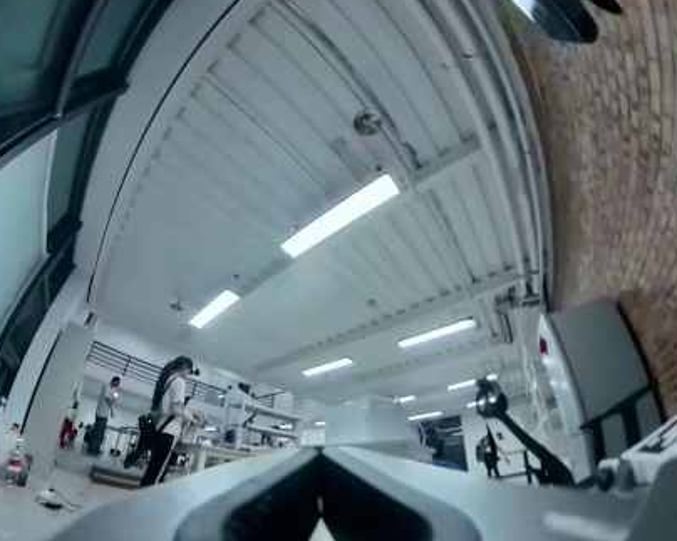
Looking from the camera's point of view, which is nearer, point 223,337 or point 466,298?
point 466,298

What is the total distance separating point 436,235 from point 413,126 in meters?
1.168

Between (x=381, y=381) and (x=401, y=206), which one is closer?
(x=401, y=206)

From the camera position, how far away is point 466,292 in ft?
9.960

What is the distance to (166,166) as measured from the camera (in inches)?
77.89

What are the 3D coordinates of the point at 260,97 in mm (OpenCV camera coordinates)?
(-532, -1301, 1715)

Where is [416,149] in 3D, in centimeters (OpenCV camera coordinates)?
(65.0, -101.5, 208.2)

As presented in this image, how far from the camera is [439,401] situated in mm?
5166

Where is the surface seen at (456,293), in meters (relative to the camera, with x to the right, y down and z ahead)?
(1.605, 0.276, 3.338)

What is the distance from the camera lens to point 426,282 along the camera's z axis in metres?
3.242

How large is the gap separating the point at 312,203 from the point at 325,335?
2.446m

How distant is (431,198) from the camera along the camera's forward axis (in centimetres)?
239.5

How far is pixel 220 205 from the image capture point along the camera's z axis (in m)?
2.330

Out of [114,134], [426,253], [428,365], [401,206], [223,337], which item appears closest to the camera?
[114,134]

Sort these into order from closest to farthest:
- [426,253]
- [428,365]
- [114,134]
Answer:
[114,134] → [426,253] → [428,365]

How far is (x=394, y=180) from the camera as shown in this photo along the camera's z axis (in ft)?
6.264

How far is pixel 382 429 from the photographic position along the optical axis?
107.8 cm

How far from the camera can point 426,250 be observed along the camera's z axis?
2867mm

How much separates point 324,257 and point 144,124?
82.59 inches

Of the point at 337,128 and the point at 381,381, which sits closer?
the point at 337,128

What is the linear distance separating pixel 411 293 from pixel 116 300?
455.7 cm

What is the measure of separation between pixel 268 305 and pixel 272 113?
245.5cm

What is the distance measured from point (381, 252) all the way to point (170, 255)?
249.2cm
